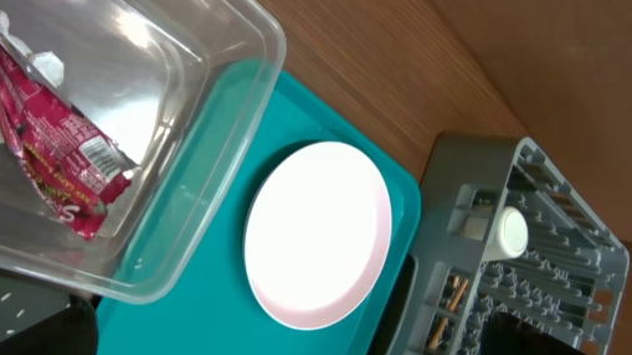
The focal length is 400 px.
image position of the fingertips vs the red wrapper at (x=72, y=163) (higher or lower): lower
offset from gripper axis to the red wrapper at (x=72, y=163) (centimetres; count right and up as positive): (-14.3, -3.1)
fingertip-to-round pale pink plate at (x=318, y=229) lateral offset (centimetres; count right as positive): +2.8
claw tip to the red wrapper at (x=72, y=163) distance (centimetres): 22.6
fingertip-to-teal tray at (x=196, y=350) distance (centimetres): 29.3
